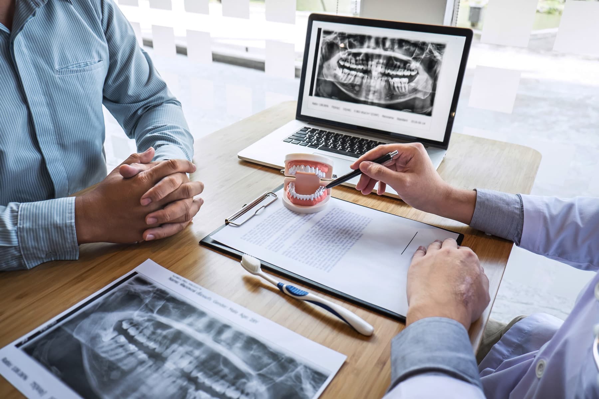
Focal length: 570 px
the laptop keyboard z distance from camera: 99.7 centimetres.
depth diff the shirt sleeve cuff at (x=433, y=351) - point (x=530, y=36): -75.8 centimetres.
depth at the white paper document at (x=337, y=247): 72.6 centimetres.
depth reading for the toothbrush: 63.4 centimetres.
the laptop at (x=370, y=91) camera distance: 101.4 centimetres.
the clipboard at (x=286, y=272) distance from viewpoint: 67.9 centimetres.
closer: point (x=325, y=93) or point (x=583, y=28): Point (x=325, y=93).
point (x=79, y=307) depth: 62.7 centimetres.
